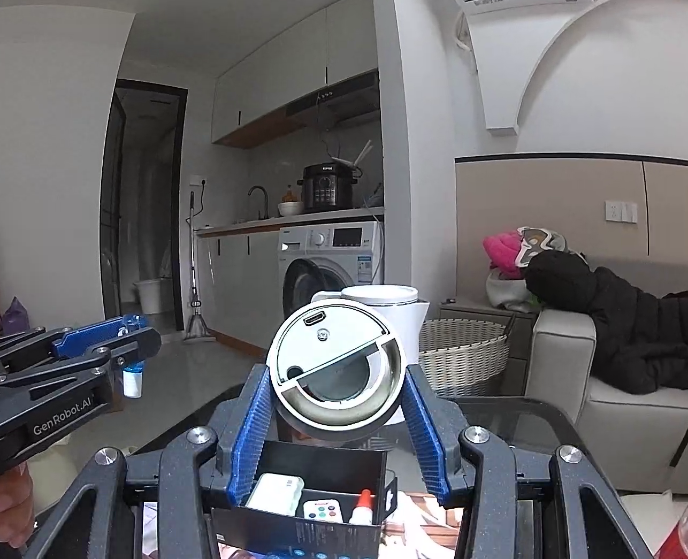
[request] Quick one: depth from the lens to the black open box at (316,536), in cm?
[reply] 21.9cm
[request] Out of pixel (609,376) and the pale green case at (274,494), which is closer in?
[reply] the pale green case at (274,494)
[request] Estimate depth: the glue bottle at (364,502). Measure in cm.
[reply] 30.0cm
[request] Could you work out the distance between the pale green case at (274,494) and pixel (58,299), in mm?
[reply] 1721mm
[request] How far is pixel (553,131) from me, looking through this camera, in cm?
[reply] 129.4cm
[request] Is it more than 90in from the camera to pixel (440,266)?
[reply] no
